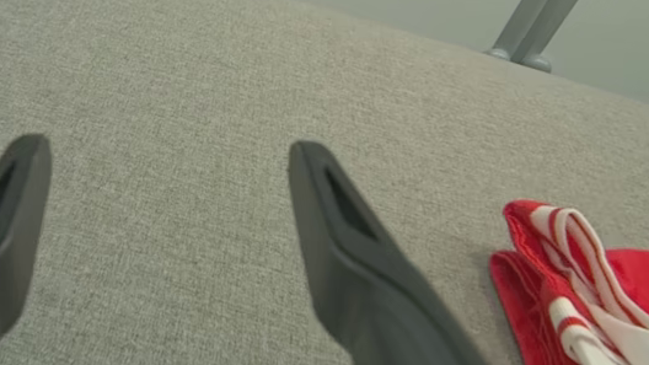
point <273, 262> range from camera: 0.264 m
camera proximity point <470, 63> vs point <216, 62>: Point <216, 62>
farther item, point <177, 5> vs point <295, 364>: Point <177, 5>
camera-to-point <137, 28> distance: 0.358 m
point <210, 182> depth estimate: 0.282 m
